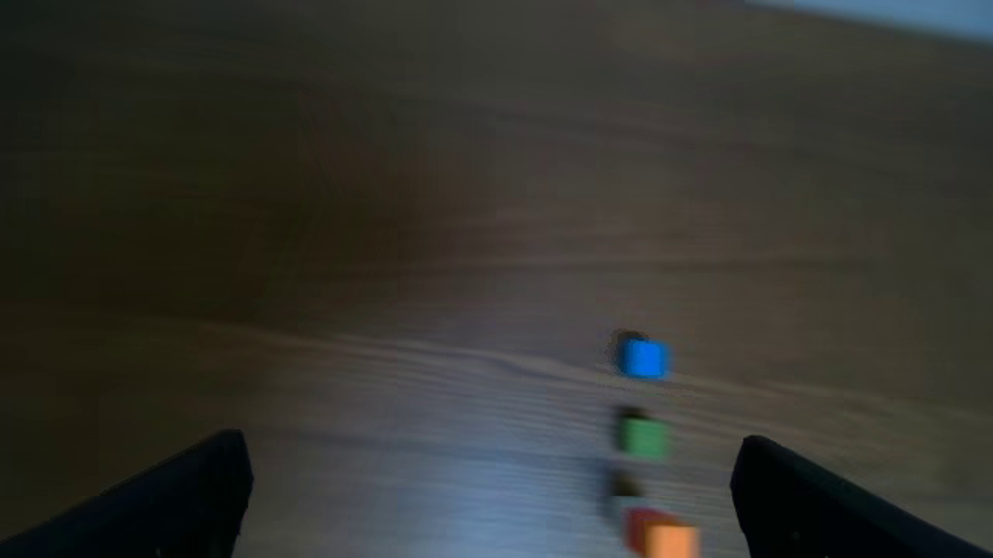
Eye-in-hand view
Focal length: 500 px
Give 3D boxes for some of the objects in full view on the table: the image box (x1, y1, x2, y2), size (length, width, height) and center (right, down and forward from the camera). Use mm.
- blue cube: [624, 339, 669, 380], [29, 28, 25], [117, 67, 408] mm

